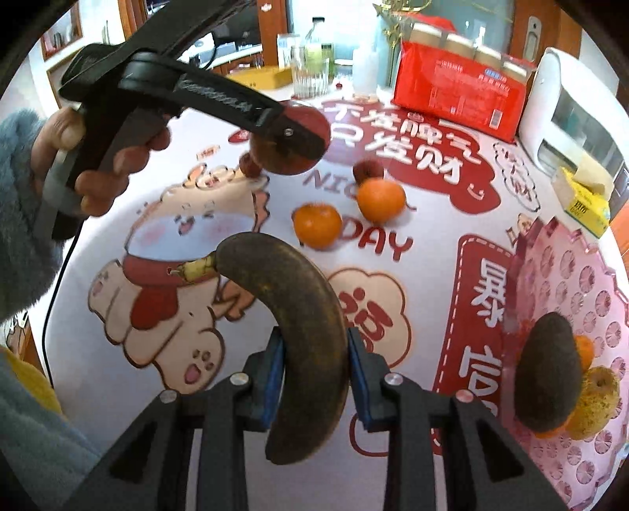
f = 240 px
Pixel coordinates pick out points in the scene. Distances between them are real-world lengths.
### Now find how far the spot at (194,412) is from the spot at (369,170).
about 24.1 cm

### Distance of the spot at (315,367) relative to the spot at (362,266)?
about 11.5 cm

### What depth does the camera see the spot at (388,172) at?
about 25.9 cm

